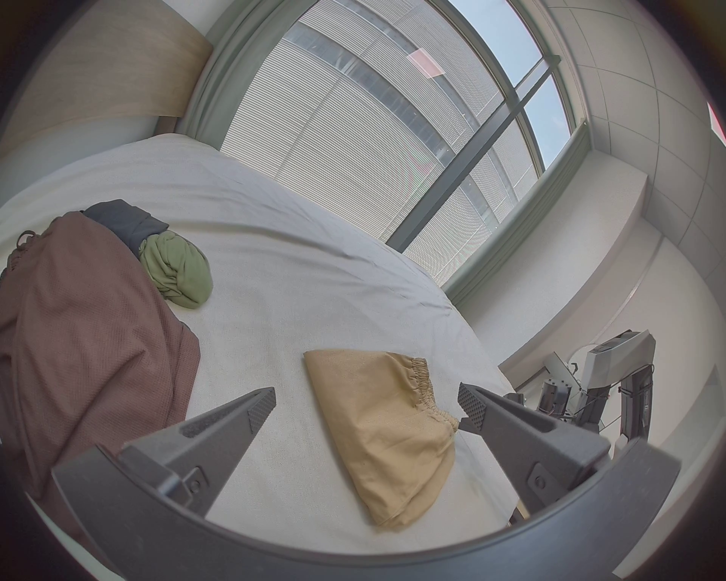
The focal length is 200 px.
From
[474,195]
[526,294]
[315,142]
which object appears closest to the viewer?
[315,142]

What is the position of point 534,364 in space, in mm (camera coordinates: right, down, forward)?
(1981, 845, 1720)

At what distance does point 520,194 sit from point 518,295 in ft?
3.241

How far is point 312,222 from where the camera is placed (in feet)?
2.491

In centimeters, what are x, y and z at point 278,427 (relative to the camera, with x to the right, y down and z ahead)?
(-9.8, 15.9, 18.8)

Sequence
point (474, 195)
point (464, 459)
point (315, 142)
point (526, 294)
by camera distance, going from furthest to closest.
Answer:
point (526, 294) > point (474, 195) > point (315, 142) > point (464, 459)

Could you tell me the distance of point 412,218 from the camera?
4.706ft

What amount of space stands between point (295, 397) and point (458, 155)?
5.663ft

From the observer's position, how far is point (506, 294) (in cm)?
170.8

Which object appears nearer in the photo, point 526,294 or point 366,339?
point 366,339

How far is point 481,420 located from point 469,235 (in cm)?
192.2

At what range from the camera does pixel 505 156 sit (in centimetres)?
121.4

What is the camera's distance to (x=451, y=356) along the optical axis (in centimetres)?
63.0

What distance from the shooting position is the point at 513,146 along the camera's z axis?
1.174 meters

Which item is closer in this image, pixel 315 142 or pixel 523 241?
pixel 315 142

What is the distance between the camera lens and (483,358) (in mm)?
854

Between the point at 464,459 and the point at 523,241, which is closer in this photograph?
the point at 464,459

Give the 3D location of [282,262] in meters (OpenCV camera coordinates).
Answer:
(-0.182, -0.065, 0.423)

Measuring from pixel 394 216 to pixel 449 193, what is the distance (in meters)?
0.443

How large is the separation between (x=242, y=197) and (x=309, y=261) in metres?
0.325

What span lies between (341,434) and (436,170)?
161.9 cm

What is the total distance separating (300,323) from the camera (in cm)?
33.3

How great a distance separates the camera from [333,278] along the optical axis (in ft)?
1.716
